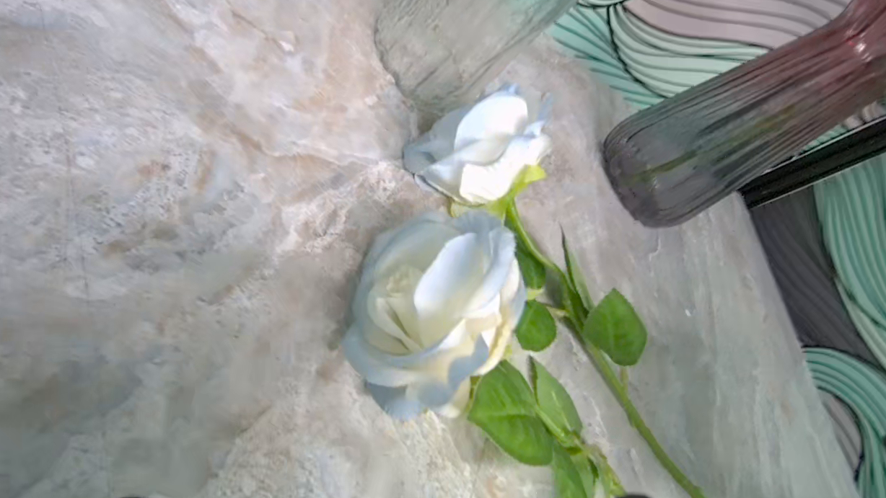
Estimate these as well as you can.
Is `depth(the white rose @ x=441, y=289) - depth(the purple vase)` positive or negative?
negative

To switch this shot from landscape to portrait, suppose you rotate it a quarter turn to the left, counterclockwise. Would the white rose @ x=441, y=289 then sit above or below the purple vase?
below

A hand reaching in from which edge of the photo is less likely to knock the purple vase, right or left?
left

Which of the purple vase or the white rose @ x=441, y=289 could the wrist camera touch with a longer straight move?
the purple vase

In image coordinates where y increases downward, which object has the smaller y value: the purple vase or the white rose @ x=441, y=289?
the purple vase

